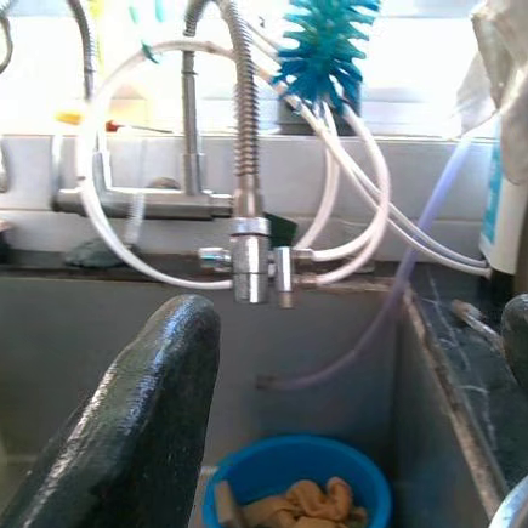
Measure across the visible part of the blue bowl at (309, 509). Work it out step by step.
Actual size ≈ 16.2 cm
Opposite edges: (203, 509), (391, 509)
Size in the image = 391 - 203 = 188 px
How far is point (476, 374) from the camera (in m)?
0.282
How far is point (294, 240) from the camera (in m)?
0.486
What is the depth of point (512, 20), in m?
0.328
